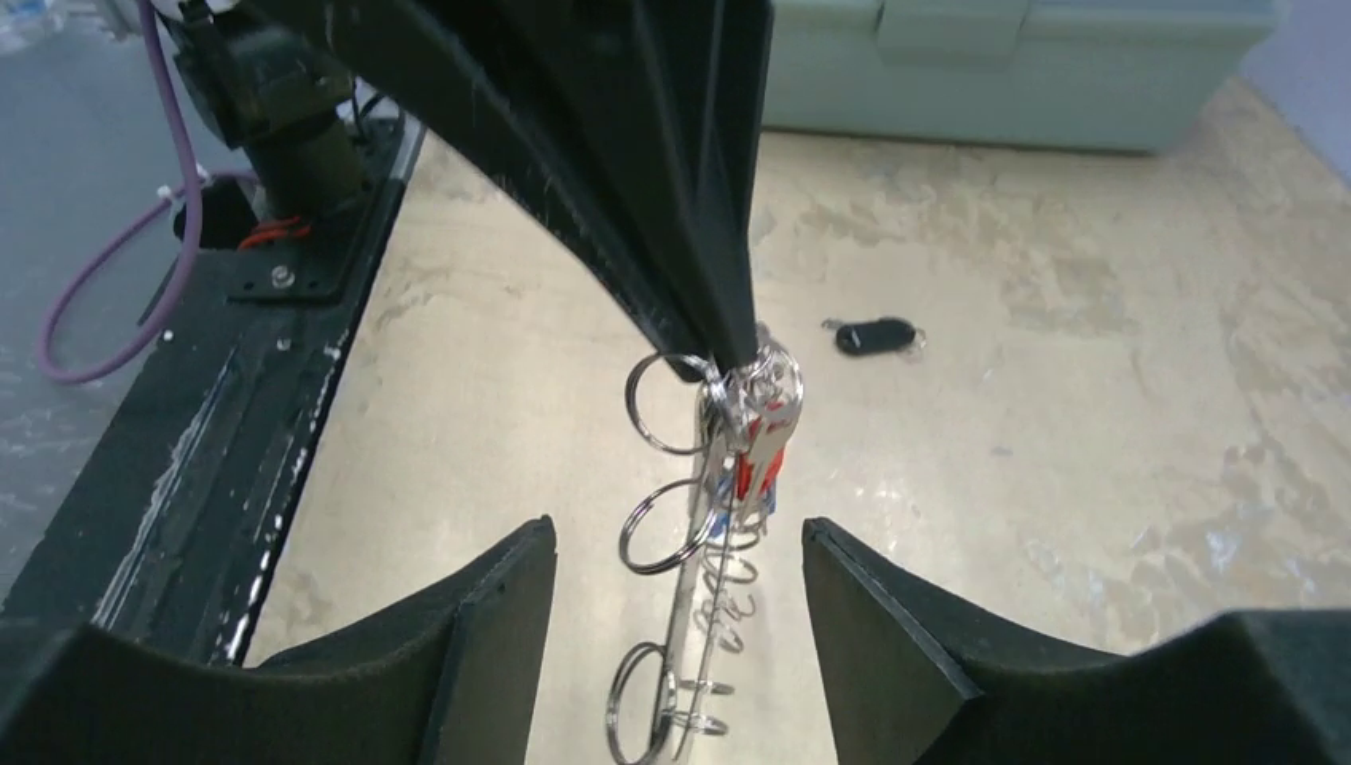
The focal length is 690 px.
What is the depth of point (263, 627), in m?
0.314
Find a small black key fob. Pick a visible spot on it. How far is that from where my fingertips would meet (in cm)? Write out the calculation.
Where the fingertips would meet: pixel (679, 514), depth ~ 14.8 cm
Small black key fob: pixel (885, 335), depth ~ 41.5 cm
Forward = object depth - fingertip depth = 41.5 - 14.8 = 26.7 cm
Right of the fingertips ~ 12.0 cm
Down from the fingertips ~ -6.0 cm
Straight-line distance = sqrt(forward**2 + right**2 + down**2) = sqrt(26.7**2 + 12.0**2 + (-6.0)**2) = 29.9 cm
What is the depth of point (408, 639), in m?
0.079
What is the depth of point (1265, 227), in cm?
48.6
